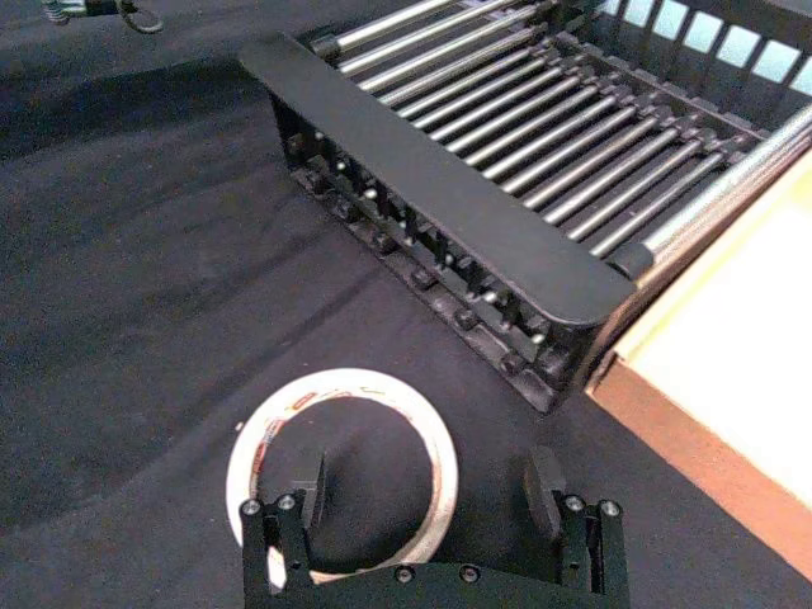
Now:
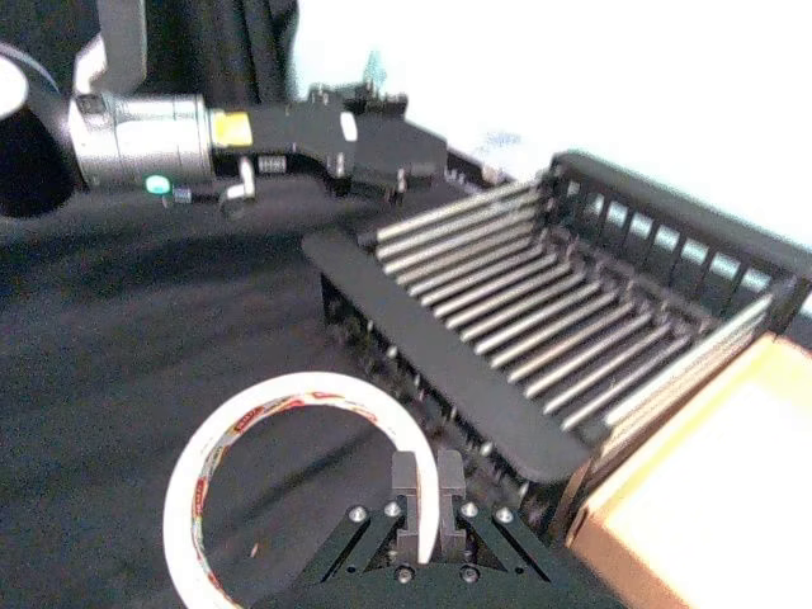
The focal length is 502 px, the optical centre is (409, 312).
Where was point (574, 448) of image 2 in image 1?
[610, 281]
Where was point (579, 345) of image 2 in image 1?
[592, 173]
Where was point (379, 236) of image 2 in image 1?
[342, 43]
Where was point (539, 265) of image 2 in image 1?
[542, 81]
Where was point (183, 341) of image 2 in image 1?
[119, 204]
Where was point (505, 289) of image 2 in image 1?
[501, 114]
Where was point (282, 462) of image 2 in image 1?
[252, 331]
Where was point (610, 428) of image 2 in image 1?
[654, 254]
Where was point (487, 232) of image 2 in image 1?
[477, 40]
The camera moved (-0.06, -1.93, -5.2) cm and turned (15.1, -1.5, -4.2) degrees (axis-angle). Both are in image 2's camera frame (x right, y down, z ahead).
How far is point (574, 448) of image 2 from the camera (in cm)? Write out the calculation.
Match in image 1: (610, 281)
Lens distortion: small
Corrected for the turn = (610, 281) rotated by (-15.1, 1.5, 4.2) degrees = (627, 431)
Parallax in x = 627 − 574 = 53 px
Pixels from centre = 627 − 409 = 218 px
Depth = (focal length × move right − pixels from centre × move ahead) / parallax = (502 × (-0.06) − 218 × (-5.2)) / 53 = (-30.12 − (-1133.6)) / 53 = 1103.48 / 53 = 20.8 cm
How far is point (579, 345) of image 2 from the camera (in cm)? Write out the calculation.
Match in image 1: (592, 173)
Lens distortion: small
Corrected for the turn = (592, 173) rotated by (-15.1, 1.5, 4.2) degrees = (605, 322)
Parallax in x = 605 − 579 = 26 px
Pixels from centre = 605 − 409 = 196 px
Depth = (focal length × move right − pixels from centre × move ahead) / parallax = (502 × (-0.06) − 196 × (-5.2)) / 26 = (-30.12 − (-1019.2)) / 26 = 989.08 / 26 = 38.0 cm
